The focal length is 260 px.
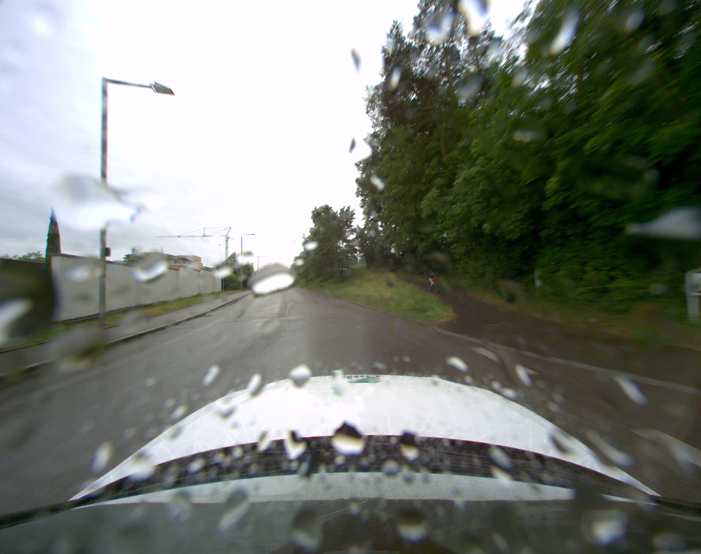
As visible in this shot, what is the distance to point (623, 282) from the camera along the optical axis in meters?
6.31

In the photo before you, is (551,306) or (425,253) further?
(425,253)

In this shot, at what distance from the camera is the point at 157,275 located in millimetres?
15618

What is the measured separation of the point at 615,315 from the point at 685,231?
7.06ft

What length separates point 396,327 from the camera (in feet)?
24.1

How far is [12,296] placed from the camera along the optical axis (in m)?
7.11

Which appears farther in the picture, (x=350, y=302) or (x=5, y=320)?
(x=350, y=302)

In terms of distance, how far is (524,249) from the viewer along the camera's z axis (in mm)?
10446

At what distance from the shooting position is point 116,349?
244 inches

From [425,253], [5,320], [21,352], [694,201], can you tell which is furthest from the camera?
[425,253]

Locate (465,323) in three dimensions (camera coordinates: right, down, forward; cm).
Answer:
(302, 130, 720)

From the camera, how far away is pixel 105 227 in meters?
8.68

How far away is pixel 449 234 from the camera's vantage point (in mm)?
14597

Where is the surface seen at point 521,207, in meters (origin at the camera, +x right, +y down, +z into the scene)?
(5.31, -2.16, 8.39)

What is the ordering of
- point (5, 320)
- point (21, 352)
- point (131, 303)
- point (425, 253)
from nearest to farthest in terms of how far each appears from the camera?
1. point (21, 352)
2. point (5, 320)
3. point (131, 303)
4. point (425, 253)

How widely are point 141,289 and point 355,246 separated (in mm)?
22726

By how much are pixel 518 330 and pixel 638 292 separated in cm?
291

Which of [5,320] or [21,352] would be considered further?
[5,320]

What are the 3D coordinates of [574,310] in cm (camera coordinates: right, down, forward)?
(589, 92, 706)

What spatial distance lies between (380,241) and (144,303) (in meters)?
20.6

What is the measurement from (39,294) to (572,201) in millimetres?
15571

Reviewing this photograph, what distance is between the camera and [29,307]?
7.61 meters

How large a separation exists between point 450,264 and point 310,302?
29.3 ft
